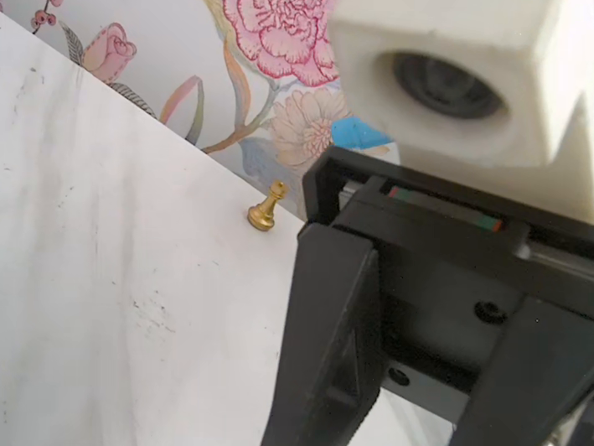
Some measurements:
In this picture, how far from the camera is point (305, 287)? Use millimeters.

136

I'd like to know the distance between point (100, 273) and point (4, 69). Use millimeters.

249

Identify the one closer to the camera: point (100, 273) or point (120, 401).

point (120, 401)

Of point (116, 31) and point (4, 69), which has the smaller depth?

point (4, 69)

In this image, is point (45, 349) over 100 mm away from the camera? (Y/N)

Y

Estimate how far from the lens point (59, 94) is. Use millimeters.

551

